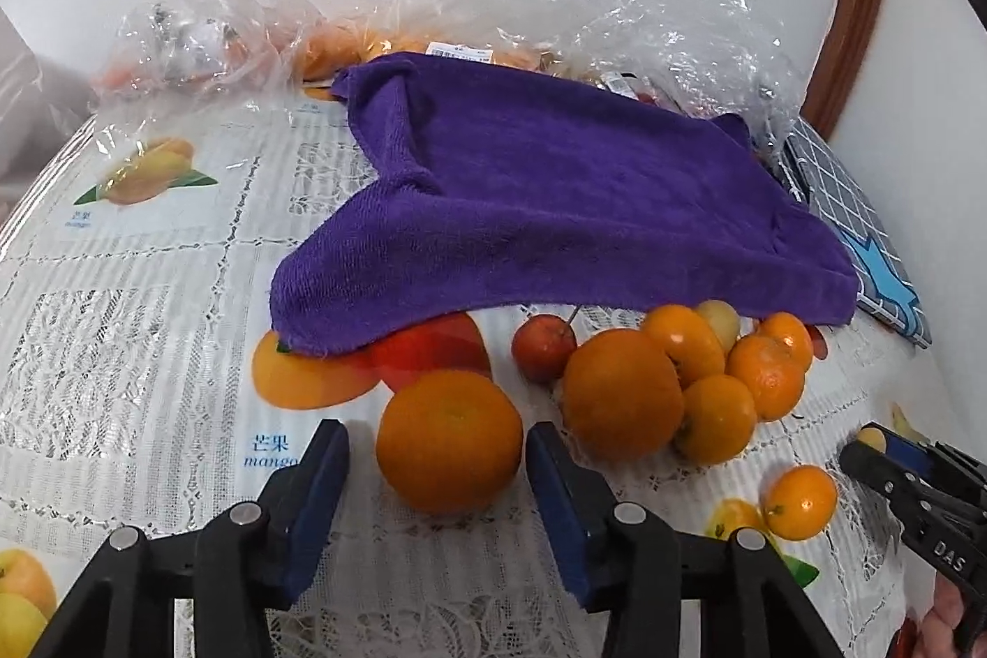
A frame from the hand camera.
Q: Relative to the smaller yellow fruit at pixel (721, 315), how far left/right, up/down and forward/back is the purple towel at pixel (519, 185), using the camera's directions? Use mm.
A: 80 millimetres left, 73 millimetres up, 69 millimetres forward
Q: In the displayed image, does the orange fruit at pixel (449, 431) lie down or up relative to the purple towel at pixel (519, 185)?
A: Down
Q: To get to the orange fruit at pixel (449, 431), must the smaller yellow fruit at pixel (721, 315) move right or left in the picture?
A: Left
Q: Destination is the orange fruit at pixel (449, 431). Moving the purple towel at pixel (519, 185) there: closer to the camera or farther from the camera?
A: Closer
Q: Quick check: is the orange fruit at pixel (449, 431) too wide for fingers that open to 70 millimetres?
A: No
